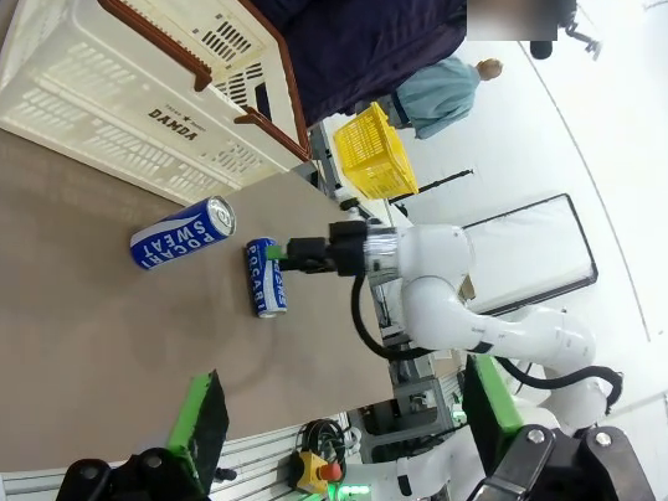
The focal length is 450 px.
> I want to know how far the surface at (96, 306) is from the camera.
approx. 45.0 cm
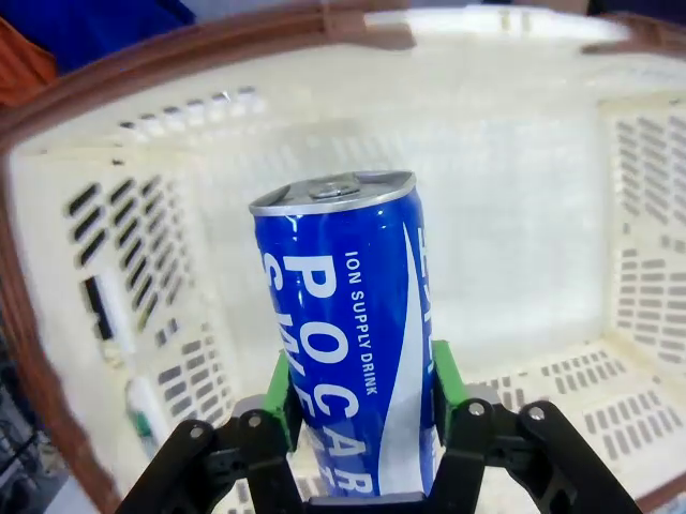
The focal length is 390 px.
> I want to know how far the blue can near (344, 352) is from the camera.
approx. 10.7 cm
